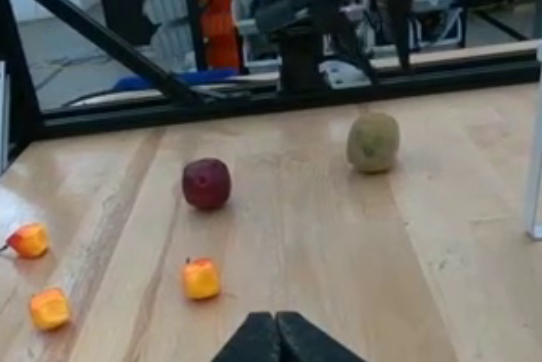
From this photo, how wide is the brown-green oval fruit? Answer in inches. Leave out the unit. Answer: 1.8
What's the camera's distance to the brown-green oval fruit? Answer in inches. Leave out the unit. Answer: 21.1
